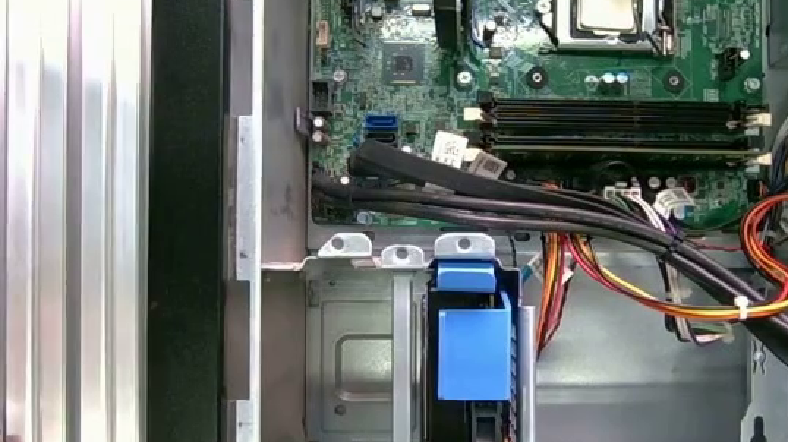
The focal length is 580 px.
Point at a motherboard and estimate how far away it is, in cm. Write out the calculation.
Location: (567, 41)
Endpoints: (311, 61), (762, 61)
Apparent size = 762 - 311 = 451 px
Actual size: about 24.5 cm
Depth = focal length * actual size / apparent size = 580 * 24.5 / 451 = 31.5 cm
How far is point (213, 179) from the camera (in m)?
0.15
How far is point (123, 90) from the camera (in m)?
0.32
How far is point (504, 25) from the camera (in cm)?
30.9
